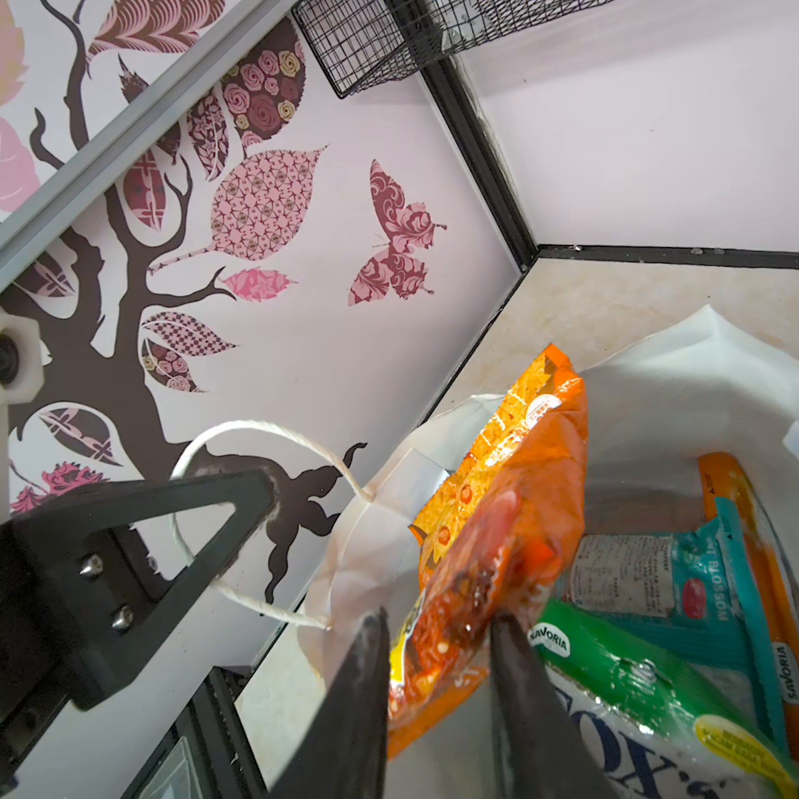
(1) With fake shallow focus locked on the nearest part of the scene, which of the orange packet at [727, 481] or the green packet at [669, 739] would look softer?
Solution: the orange packet
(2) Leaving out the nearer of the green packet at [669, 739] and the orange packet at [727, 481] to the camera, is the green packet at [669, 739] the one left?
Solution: no
